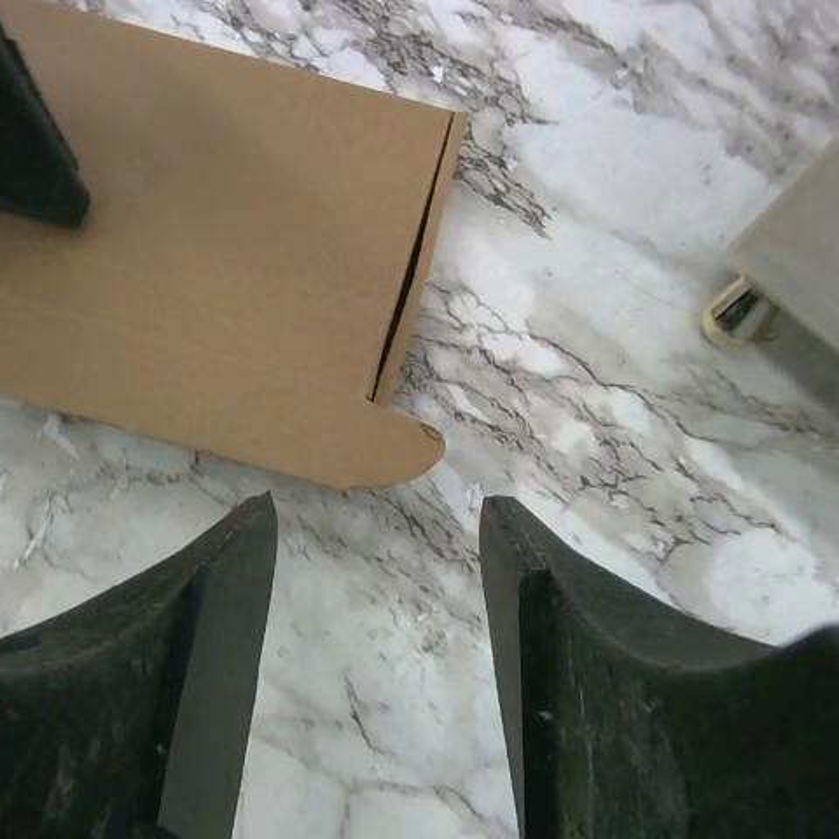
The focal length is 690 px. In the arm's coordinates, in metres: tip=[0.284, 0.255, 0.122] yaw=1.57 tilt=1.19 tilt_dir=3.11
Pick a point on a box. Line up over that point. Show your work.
Box: pixel (224, 313)
Going straight down, the gripper lands at: (363, 561)
Offset right in the picture ≈ -0.048 m
Offset up in the picture ≈ 0.075 m
Picture right, in the arm's axes = (cos(yaw), sin(yaw)) = (cos(1.57), sin(1.57)) = (0.001, 1.000)
Picture up, in the arm's axes = (-sin(yaw), cos(yaw)) = (-1.000, 0.001)
Move = offset right * picture right + offset up * picture up = -0.048 * (0.001, 1.000) + 0.075 * (-1.000, 0.001) = (-0.075, -0.048) m
Goal = tip + move = (0.284, 0.255) + (-0.075, -0.048) = (0.209, 0.207) m
Distance to move = sqrt((-0.075)^2 + (-0.048)^2) = 0.089 m
Lined up already (within 0.02 m)? 0.089 >= 0.02, so no
